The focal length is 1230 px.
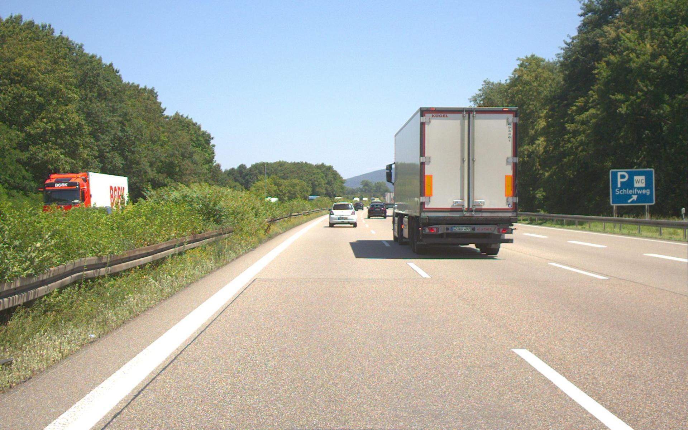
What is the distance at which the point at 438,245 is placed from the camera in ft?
112

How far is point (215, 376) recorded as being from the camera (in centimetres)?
1067

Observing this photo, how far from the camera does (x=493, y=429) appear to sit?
812 cm

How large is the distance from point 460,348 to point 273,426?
477 centimetres

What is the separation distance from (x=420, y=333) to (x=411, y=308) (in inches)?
128

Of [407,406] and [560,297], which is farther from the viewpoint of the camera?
[560,297]

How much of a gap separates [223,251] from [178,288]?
31.6 ft

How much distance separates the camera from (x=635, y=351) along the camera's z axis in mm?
12558

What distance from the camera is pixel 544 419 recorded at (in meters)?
8.59

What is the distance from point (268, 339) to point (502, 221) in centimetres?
1867

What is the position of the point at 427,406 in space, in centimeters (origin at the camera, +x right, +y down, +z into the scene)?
(64, 145, 914)

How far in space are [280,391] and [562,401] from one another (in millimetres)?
2225

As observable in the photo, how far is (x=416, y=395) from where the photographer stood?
963 centimetres

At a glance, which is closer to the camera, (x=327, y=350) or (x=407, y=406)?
(x=407, y=406)

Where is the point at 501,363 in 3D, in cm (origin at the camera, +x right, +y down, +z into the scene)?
(151, 143, 1158)

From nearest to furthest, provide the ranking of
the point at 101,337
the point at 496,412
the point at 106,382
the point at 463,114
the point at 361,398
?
the point at 496,412, the point at 361,398, the point at 106,382, the point at 101,337, the point at 463,114

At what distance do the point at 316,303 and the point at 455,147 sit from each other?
1396cm

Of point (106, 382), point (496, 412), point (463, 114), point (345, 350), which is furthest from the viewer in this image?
point (463, 114)

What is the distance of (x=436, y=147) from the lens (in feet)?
101

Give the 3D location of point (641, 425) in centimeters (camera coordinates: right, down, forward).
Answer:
(205, 146, 837)

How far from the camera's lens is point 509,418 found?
860 centimetres

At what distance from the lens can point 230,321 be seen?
50.6ft
